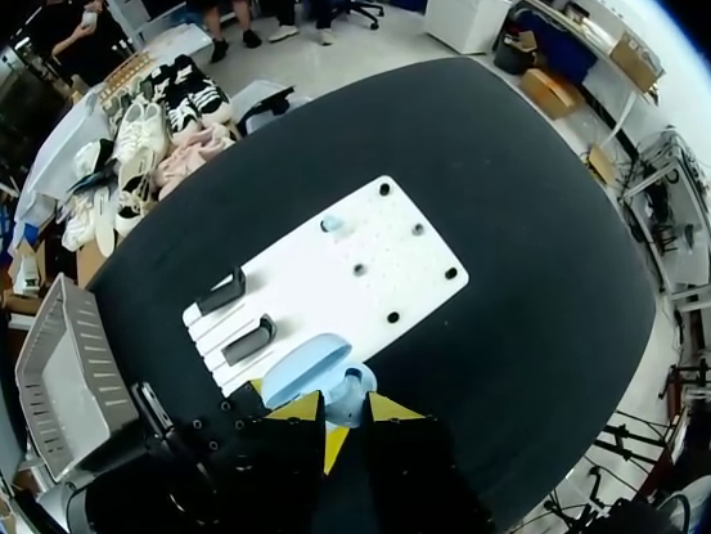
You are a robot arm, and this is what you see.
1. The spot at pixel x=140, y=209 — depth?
roughly 53.7 cm
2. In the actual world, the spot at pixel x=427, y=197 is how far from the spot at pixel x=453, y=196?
roughly 3.5 cm
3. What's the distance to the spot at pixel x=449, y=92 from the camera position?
roughly 37.5 cm
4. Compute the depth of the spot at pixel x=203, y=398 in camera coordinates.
roughly 25.4 cm
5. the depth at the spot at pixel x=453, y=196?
roughly 31.9 cm
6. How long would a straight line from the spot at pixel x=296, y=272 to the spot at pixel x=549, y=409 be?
roughly 37.0 cm
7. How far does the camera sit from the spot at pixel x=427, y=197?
roughly 31.7 cm
